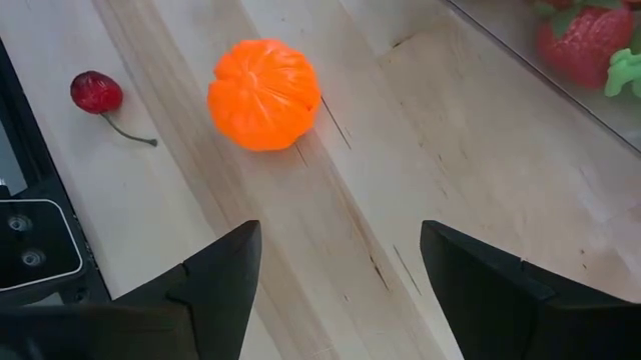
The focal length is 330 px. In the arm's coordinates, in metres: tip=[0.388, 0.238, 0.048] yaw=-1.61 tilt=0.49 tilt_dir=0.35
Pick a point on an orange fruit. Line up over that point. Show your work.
Orange fruit: pixel (263, 98)
Going straight down, the gripper lands at: (361, 226)
Offset right in the image ~ -0.038 m
Offset up in the image ~ 0.055 m
Image right, in the arm's axes = (cos(yaw), sin(yaw)) = (cos(-1.61), sin(-1.61)) = (-0.039, -0.999)
Image up, in the arm's axes = (-sin(yaw), cos(yaw)) = (0.999, -0.039)
Move = offset right * image right + offset up * image up = -0.038 * (-0.039, -0.999) + 0.055 * (0.999, -0.039) = (0.056, 0.036) m
New position = tip + move = (0.388, 0.238) + (0.056, 0.036) = (0.444, 0.274) m
Length of the move = sqrt(0.056**2 + 0.036**2) = 0.067 m
Lined up before the move (within 0.02 m)? 0.067 >= 0.02, so no
